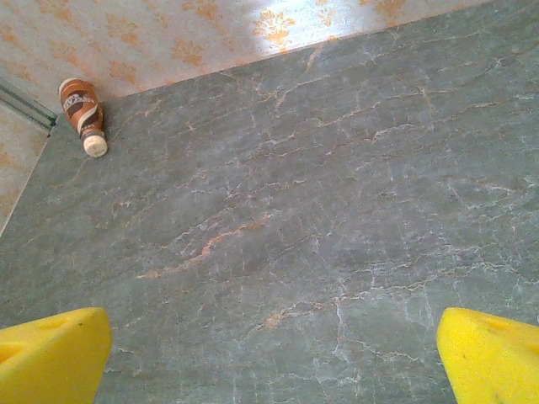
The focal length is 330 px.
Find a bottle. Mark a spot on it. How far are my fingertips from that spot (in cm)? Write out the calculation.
Where the fingertips would meet: at (274, 322), depth ≈ 9.3 cm
Bottle: at (81, 107), depth ≈ 53.7 cm
Ahead = object depth − fingertip depth = 53.7 − 9.3 = 44.4 cm
Right of the fingertips ≈ -31.5 cm
Down from the fingertips ≈ -18.6 cm
Distance = √(ahead² + right² + down²) = √(44.4² + (-31.5)² + (-18.6)²) = 57.5 cm
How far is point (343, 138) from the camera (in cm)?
34.9
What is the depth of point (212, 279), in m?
0.344
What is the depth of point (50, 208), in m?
0.535
